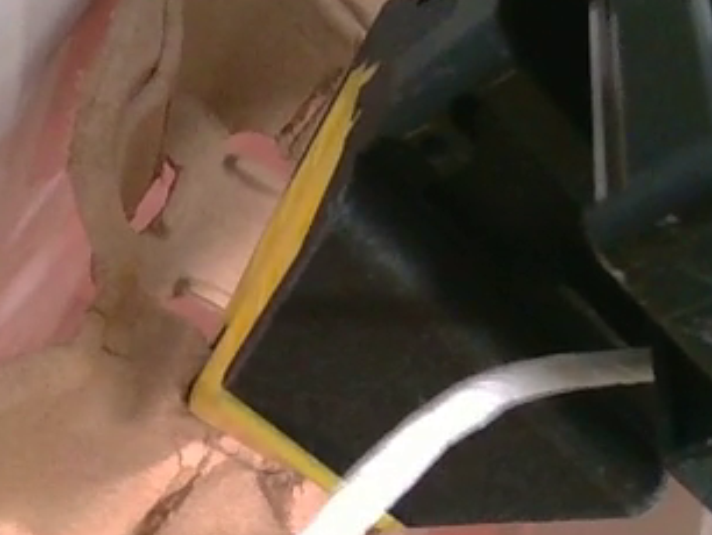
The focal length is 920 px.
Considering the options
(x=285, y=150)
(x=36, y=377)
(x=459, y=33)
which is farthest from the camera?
(x=285, y=150)

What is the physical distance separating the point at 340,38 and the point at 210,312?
64 millimetres

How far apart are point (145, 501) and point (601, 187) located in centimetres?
11.5

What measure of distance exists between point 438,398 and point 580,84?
0.04m

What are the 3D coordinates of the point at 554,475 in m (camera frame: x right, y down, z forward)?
(0.024, 0.025, 0.112)

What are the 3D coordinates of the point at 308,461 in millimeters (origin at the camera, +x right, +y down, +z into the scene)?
(-6, 26, 122)

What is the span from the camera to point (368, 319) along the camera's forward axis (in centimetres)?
10.0

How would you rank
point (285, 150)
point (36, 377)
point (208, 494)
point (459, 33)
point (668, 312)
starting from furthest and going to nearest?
point (285, 150)
point (208, 494)
point (36, 377)
point (459, 33)
point (668, 312)

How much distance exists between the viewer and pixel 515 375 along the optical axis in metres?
0.10

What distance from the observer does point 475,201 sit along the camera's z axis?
0.10m

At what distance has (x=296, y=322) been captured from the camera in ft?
0.34

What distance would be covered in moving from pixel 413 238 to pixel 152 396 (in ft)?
0.24

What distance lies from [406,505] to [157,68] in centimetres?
10.2

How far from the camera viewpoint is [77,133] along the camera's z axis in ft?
0.52

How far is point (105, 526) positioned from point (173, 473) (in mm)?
15

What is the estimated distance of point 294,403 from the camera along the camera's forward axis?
11.4cm

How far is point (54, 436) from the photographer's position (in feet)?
0.46

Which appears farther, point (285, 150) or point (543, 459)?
point (285, 150)

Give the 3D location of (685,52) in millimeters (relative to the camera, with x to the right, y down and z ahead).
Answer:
(22, -15, 67)

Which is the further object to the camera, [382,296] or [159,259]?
[159,259]

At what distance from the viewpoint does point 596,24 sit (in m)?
0.08

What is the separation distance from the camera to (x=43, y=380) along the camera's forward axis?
5.37 inches

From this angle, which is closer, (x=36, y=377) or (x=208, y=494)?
(x=36, y=377)
